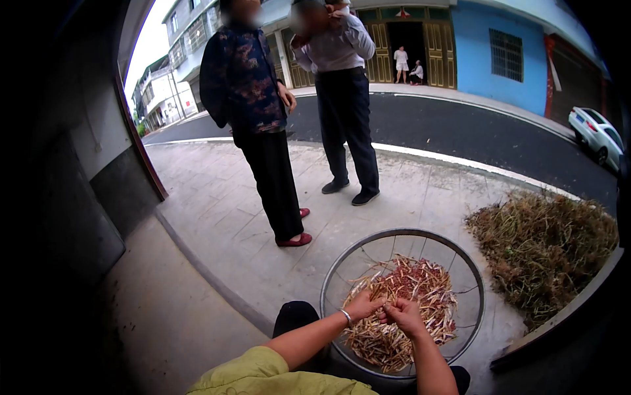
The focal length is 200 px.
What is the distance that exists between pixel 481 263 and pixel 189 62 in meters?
11.528

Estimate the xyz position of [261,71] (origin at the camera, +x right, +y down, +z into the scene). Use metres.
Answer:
(-0.262, -0.547, 0.698)

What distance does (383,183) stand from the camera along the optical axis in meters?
1.703

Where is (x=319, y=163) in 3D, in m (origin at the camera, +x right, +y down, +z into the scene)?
(-0.044, -0.404, 2.112)

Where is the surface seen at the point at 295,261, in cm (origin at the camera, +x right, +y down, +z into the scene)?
(-17.0, 36.0, 119.0)

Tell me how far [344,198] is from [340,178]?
157 millimetres

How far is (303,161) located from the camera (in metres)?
2.231

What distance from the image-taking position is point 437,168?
5.712 ft

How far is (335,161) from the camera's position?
1.450m

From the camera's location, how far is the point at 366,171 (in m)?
1.368

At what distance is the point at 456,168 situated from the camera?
5.572ft

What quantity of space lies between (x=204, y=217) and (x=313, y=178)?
1.115 metres

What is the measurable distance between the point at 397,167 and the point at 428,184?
375mm

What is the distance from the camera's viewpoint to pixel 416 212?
1340mm

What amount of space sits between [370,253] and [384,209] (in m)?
0.401

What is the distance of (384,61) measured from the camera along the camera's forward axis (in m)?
6.594

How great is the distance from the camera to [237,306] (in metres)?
1.010

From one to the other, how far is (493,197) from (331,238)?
1.408 metres

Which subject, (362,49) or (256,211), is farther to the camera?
(256,211)
